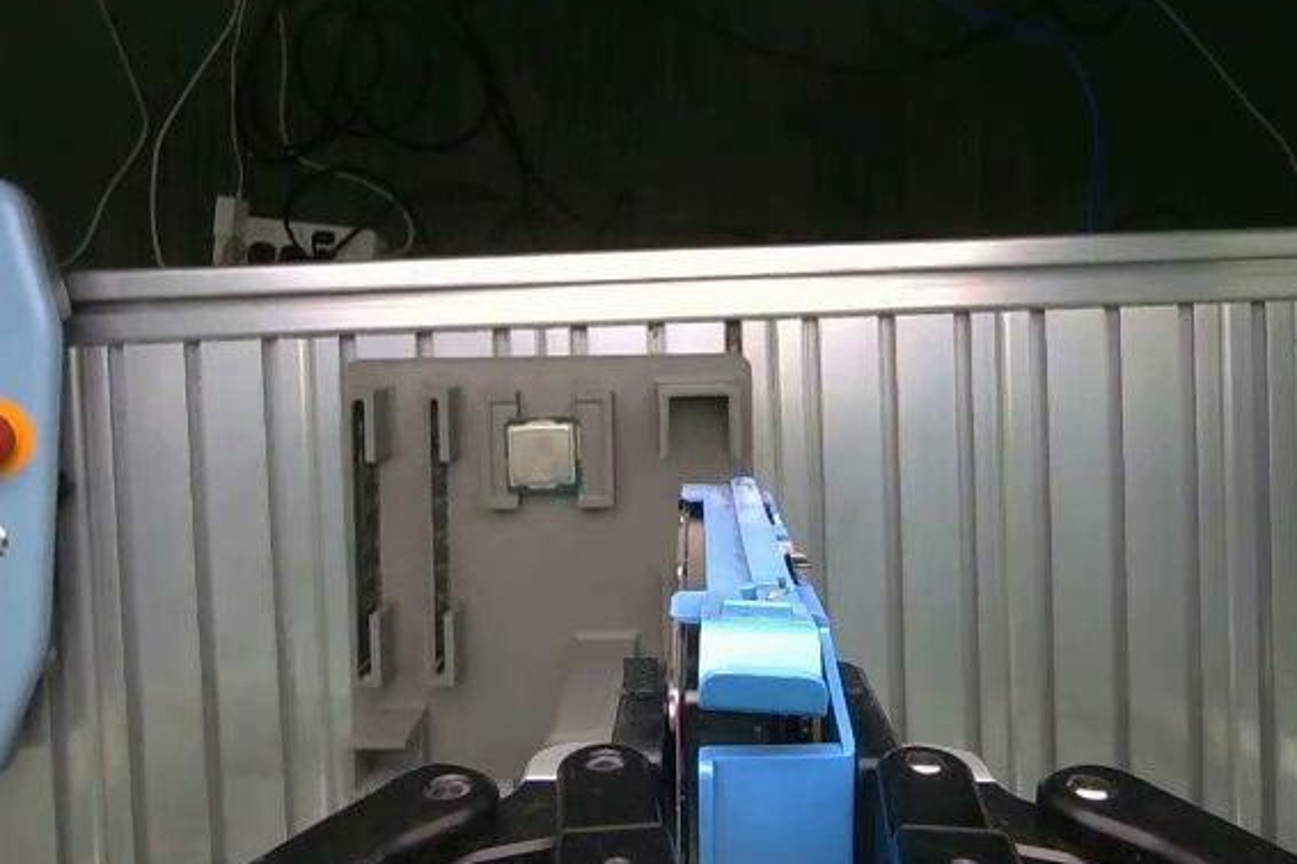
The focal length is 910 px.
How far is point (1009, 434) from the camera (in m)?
0.477
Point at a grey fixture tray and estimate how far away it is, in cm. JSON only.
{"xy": [457, 578], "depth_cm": 46.1}
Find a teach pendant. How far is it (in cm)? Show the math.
Position in the image: (1, 571)
Endpoints: (13, 186), (13, 745)
Size in the image = 745 − 186 = 559 px
Real size ≈ 27.2 cm
Depth = focal length × real size / size in the image = 910 × 27.2 / 559 = 44.3 cm
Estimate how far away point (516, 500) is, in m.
0.452
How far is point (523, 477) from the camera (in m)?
0.450
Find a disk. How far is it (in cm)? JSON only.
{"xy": [745, 578], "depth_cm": 16.6}
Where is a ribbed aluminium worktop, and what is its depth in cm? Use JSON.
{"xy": [1064, 523], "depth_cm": 47.8}
